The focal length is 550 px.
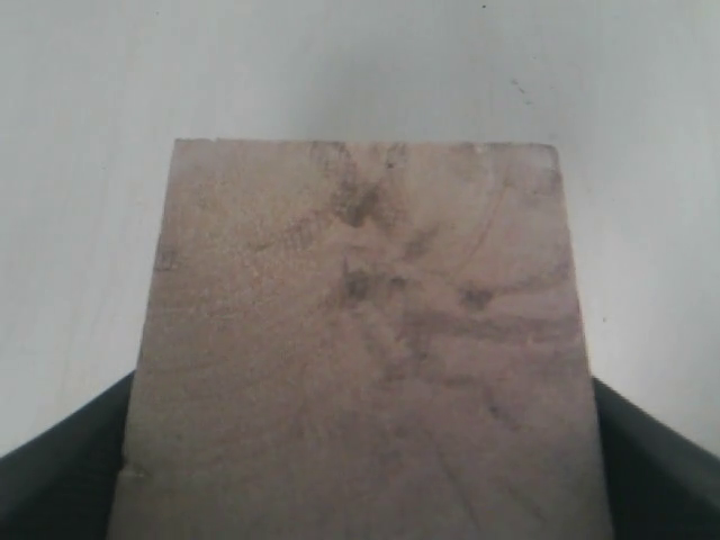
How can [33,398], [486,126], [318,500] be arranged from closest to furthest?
[318,500], [33,398], [486,126]

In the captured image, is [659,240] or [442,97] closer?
[659,240]

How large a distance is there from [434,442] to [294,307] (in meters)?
0.029

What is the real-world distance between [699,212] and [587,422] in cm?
14.4

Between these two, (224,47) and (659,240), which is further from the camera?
(224,47)

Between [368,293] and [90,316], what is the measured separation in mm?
144

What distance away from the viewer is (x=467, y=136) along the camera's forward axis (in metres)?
0.210

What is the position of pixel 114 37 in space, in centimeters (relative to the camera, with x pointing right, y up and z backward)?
(-10.5, 9.0, -24.1)

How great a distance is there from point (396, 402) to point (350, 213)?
0.103 feet

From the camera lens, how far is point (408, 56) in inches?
8.90

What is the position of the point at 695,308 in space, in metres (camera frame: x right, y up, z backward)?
(0.109, -0.020, -0.181)

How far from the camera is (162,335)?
0.280 ft

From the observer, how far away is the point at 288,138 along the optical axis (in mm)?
216

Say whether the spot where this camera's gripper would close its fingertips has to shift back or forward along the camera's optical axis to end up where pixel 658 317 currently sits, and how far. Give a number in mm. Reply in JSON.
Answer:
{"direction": "forward", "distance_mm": 61}

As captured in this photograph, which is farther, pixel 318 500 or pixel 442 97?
pixel 442 97

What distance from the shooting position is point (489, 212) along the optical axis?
0.093 meters

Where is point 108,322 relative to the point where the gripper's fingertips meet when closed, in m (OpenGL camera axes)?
(-0.086, 0.006, -0.073)

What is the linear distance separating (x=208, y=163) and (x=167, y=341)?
0.101 feet

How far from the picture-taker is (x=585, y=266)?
0.189 meters

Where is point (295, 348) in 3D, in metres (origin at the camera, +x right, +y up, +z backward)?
(-0.010, -0.015, -0.084)

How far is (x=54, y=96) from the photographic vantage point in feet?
0.760

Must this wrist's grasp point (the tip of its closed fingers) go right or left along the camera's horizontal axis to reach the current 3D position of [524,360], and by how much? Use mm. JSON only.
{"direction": "right", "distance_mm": 26}

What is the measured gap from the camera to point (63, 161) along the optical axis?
0.219 m

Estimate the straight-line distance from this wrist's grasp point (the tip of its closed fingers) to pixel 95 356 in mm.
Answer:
112

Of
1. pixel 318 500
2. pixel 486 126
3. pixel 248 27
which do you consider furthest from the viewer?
pixel 248 27

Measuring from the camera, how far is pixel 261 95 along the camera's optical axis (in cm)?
22.5
